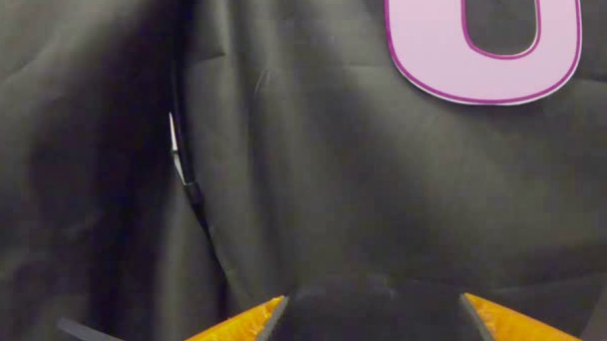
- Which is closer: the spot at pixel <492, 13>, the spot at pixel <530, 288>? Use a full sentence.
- Depth-wise, of the spot at pixel <492, 13> and the spot at pixel <530, 288>, the nearer is the spot at pixel <492, 13>.
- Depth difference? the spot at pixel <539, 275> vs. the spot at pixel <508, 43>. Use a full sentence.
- How much farther the spot at pixel <539, 275> is than the spot at pixel <508, 43> from the camera: 0.069 m.
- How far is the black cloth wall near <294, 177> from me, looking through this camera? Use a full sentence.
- In this image, the depth of the black cloth wall near <294, 177> is roughly 0.438 m.
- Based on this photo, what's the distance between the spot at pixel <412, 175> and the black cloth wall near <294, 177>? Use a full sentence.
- Measured point to point, the spot at pixel <412, 175> and the black cloth wall near <294, 177> are 0.156 m apart.
